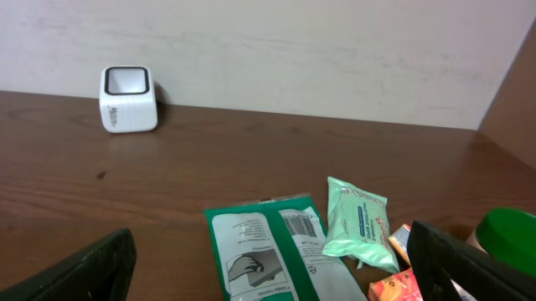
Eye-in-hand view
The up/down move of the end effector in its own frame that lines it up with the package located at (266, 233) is 13cm down.
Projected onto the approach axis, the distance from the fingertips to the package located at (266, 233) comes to 15cm.
